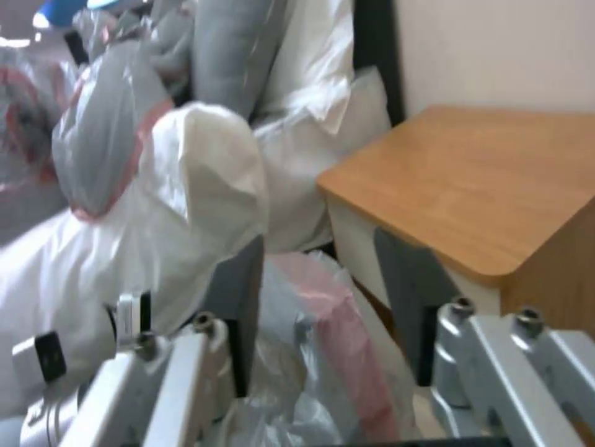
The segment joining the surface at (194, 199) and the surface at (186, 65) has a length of 38.1cm.
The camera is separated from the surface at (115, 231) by 52.8cm.
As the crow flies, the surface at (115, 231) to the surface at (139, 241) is 4.5cm.
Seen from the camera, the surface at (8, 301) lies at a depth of 49.4cm.
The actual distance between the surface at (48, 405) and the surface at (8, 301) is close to 30.7cm.
